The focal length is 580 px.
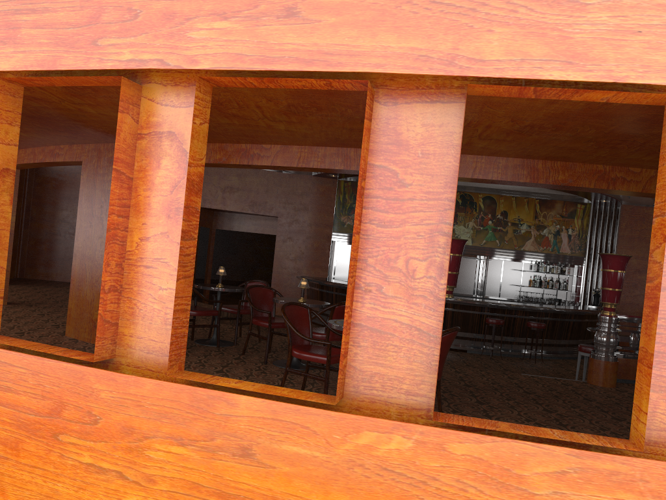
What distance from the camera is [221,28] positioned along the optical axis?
2.66 meters

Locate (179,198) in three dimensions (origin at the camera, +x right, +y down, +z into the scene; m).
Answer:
(-0.79, -0.31, 2.95)

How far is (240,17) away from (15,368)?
2.10 metres

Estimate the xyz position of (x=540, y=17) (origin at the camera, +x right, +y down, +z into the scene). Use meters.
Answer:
(0.84, -0.98, 2.34)

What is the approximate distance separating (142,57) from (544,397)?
5155 mm

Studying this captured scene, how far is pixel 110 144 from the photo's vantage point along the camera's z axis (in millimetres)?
6454

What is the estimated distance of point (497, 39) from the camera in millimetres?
2374

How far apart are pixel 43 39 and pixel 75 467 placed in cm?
218

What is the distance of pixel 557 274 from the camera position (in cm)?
1410

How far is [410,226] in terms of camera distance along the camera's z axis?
2.64 metres

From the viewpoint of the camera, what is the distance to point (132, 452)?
2740 millimetres

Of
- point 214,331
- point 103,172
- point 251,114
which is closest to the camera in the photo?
point 251,114

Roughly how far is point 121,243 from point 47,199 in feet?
38.0

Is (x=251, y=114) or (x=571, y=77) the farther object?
(x=251, y=114)

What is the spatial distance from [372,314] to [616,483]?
1.20 m

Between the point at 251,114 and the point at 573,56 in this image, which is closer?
the point at 573,56

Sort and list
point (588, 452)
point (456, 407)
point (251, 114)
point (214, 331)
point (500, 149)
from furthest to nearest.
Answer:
point (214, 331), point (456, 407), point (500, 149), point (251, 114), point (588, 452)

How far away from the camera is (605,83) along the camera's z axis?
98.4 inches

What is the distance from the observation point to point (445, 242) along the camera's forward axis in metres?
2.61

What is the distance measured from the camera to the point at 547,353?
11697mm

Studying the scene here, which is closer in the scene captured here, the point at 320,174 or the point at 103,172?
the point at 103,172

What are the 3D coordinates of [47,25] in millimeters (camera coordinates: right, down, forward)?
(-1474, -1199, 2981)

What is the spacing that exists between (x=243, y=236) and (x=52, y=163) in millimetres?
19552
